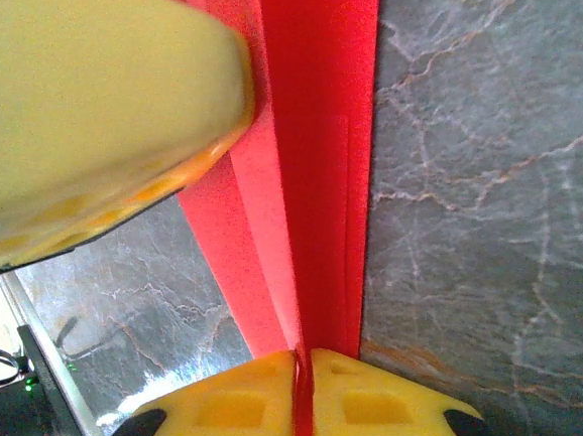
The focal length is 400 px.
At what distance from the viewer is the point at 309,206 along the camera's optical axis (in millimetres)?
78

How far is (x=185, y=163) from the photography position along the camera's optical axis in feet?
0.207

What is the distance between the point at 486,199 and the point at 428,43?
0.027 m

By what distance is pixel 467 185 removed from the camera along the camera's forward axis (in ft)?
0.204

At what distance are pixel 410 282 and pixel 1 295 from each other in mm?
636

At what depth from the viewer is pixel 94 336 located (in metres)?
0.241

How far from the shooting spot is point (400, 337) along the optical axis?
0.076 metres

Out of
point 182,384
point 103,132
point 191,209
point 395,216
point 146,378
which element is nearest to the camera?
point 103,132

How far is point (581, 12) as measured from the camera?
1.91 inches

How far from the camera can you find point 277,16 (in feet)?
0.229

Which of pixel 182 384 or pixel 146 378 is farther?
pixel 146 378

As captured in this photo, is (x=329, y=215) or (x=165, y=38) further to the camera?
(x=329, y=215)

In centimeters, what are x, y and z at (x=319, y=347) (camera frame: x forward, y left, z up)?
(8.5, -0.6, -2.8)

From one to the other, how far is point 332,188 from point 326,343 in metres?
0.034

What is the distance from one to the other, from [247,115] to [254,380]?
0.158 ft

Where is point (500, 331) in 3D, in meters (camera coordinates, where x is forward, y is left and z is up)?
(0.062, -0.034, -0.018)

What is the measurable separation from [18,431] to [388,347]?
0.398 meters

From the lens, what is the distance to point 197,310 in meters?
0.137

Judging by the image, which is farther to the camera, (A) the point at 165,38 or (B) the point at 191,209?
(B) the point at 191,209

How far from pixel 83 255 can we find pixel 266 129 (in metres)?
0.195

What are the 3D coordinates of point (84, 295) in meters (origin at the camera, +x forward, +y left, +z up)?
(0.242, 0.126, -0.047)

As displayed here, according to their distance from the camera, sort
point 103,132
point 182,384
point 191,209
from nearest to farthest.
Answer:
point 103,132, point 191,209, point 182,384

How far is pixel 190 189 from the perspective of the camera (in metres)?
0.119
